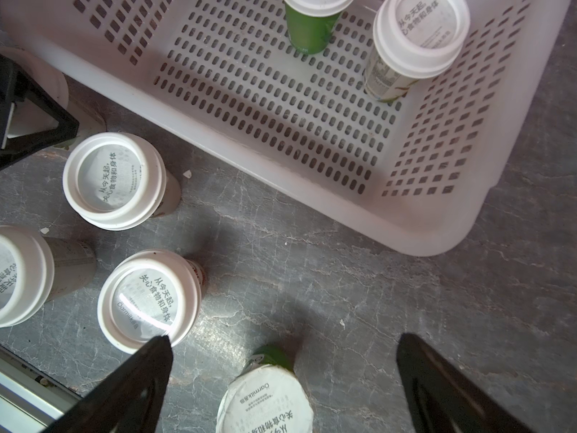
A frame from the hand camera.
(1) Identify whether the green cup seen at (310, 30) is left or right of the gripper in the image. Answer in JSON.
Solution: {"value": "right"}
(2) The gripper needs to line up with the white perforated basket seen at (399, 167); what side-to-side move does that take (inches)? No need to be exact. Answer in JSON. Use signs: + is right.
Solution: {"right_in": 5}
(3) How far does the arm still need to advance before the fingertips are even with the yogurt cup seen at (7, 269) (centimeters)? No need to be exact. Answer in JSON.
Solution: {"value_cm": 8}
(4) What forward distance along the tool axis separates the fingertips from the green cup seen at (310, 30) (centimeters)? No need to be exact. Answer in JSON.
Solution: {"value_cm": 21}
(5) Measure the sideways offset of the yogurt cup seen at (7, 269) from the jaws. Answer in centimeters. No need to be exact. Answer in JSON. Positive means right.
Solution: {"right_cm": -20}
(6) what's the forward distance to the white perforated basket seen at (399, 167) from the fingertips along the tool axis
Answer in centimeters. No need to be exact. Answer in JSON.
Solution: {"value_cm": 17}
